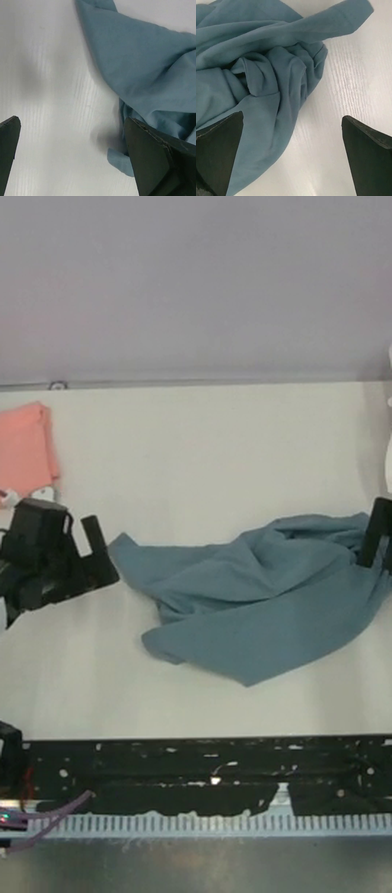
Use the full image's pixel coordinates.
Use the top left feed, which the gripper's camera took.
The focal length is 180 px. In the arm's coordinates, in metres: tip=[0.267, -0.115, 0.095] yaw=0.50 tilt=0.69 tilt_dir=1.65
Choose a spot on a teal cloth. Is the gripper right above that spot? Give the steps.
Teal cloth: pixel (170, 77)
Where the gripper would land: (54, 97)
Gap right in the image ≈ 0.157 m
Gap up in the image ≈ 0.022 m
Image right, in the arm's axes = (cos(yaw), sin(yaw)) = (cos(0.50), sin(0.50)) = (0.878, 0.479)
Image up, in the arm's axes = (-sin(yaw), cos(yaw)) = (-0.479, 0.878)
Move = gap right × image right + gap up × image up = 0.157 × (0.878, 0.479) + 0.022 × (-0.479, 0.878) = (0.127, 0.095) m
Target = tip + move = (0.267, -0.115) + (0.127, 0.095) = (0.394, -0.020) m
Length of the move = √(0.127² + 0.095²) = 0.159 m
Lined up (within 0.02 m)? 0.159 ≥ 0.02, so no
